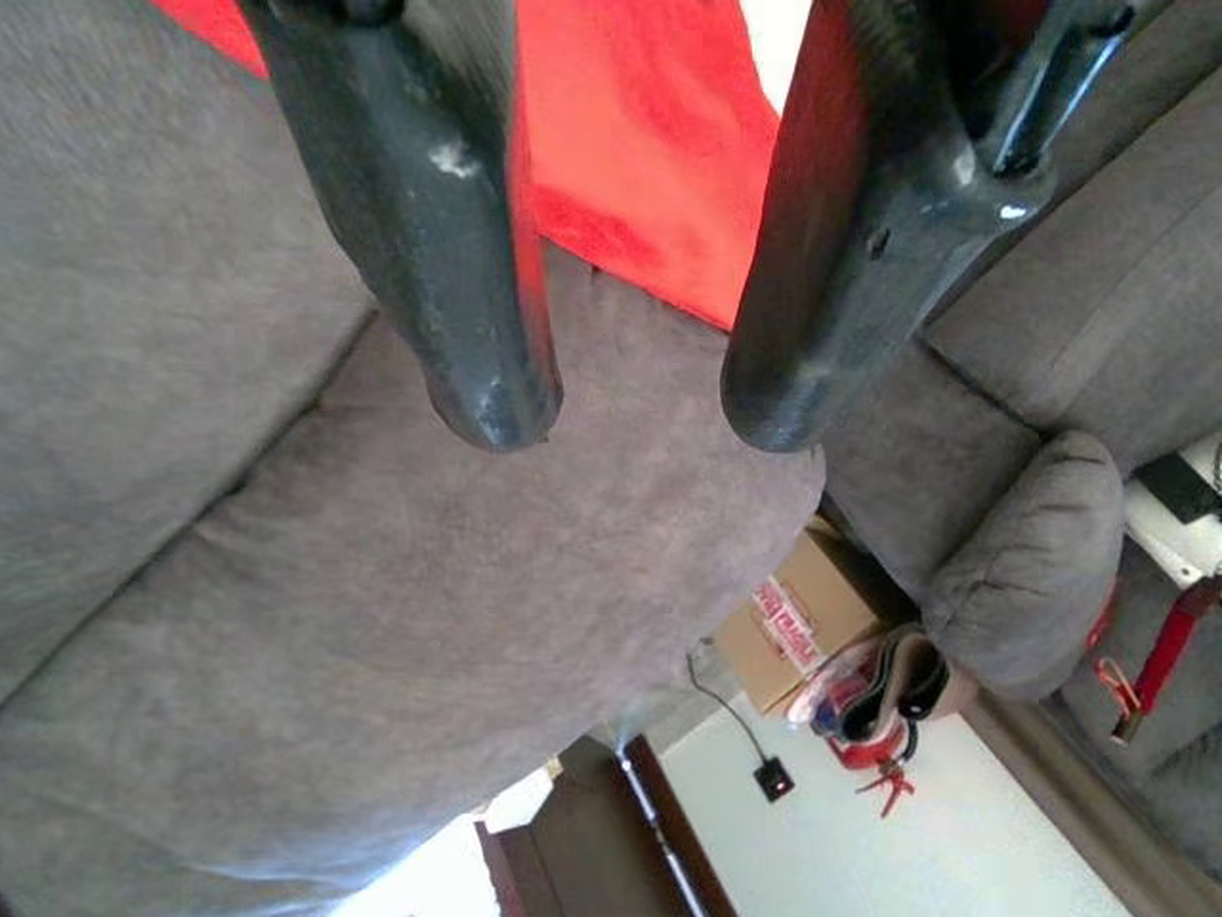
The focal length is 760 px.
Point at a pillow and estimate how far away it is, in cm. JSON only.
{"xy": [1012, 606], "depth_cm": 83.9}
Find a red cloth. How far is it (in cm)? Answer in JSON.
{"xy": [652, 128], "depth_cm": 28.7}
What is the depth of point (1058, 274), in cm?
90.2
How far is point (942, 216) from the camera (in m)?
0.057
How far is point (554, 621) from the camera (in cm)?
38.9
